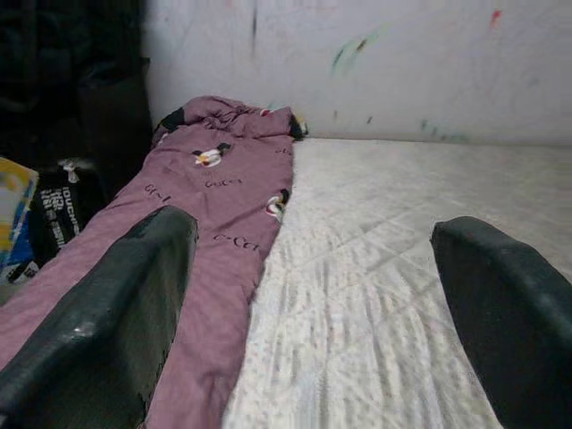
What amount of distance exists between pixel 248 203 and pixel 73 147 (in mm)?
575

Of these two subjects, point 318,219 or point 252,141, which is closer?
point 318,219

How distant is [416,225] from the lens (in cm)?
80.2

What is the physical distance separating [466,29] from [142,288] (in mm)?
1307

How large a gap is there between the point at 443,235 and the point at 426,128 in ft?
4.169

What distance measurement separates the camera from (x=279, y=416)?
442 mm

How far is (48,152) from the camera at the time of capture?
102.9 centimetres

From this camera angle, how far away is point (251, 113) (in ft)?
4.036

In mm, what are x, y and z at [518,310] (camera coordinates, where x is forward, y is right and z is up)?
(67, 43, -18)

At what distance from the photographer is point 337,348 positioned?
0.524 metres

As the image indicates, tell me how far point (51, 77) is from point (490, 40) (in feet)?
4.033

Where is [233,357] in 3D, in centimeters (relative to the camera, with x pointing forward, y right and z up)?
(49.2, -7.1, -19.9)

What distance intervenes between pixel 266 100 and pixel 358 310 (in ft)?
2.910

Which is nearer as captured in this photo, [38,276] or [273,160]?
[38,276]

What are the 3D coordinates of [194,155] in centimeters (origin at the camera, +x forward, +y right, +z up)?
(103.4, -26.2, 15.7)

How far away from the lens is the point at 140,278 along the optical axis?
6.6 cm

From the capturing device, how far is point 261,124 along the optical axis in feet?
3.884

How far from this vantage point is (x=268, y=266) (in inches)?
26.87

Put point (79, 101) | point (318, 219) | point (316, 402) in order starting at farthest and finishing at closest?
point (79, 101) > point (318, 219) > point (316, 402)

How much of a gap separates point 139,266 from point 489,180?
3.596 ft

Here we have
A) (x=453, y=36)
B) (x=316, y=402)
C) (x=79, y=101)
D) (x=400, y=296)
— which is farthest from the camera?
(x=453, y=36)

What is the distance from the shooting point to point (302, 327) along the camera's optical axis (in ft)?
1.827

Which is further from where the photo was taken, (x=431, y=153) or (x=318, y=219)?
(x=431, y=153)
